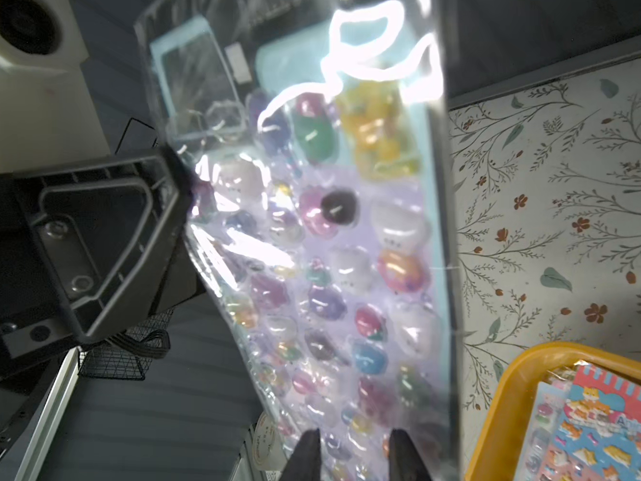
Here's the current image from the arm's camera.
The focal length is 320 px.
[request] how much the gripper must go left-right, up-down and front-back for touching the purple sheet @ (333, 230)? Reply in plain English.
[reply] To land the fingertips on the purple sheet @ (333, 230), translate the gripper 6 millimetres left, 61 millimetres up and 8 millimetres forward.
